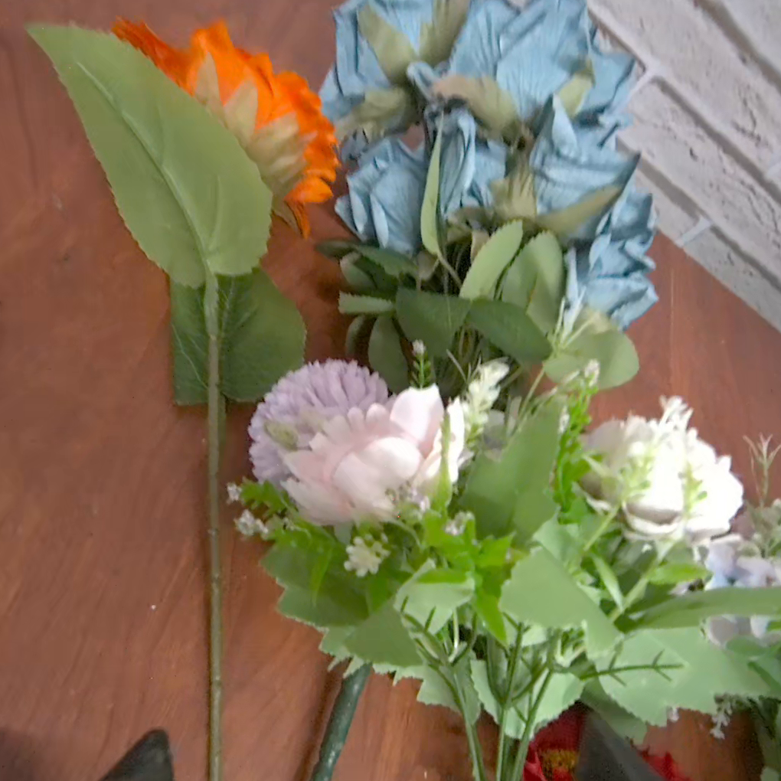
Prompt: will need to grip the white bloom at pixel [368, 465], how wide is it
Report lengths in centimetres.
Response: Roughly 3.3 centimetres.

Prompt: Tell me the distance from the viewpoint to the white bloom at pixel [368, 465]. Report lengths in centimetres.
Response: About 14.9 centimetres.

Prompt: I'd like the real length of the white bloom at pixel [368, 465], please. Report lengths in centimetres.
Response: Maybe 6.0 centimetres.

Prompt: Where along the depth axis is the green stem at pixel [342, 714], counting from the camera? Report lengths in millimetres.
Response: 199 millimetres.

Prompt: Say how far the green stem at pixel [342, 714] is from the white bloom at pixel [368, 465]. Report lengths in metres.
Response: Just about 0.103 metres.

